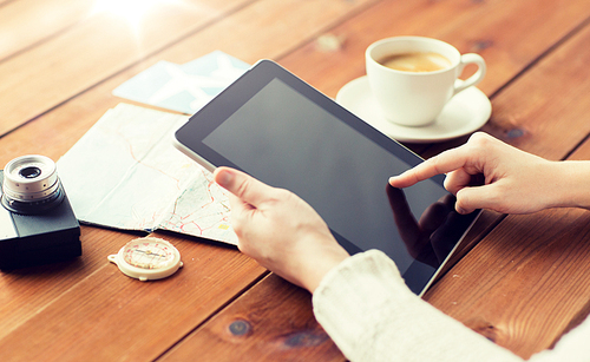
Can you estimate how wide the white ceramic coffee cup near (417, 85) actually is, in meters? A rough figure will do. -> 0.08 meters
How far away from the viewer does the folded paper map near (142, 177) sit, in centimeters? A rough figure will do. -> 72 centimeters
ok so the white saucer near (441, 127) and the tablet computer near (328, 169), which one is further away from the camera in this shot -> the white saucer
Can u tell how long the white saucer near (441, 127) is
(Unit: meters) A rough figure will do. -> 0.14 meters
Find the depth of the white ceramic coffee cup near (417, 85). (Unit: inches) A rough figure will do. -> 29 inches
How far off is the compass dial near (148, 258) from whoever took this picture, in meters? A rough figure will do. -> 0.63 meters
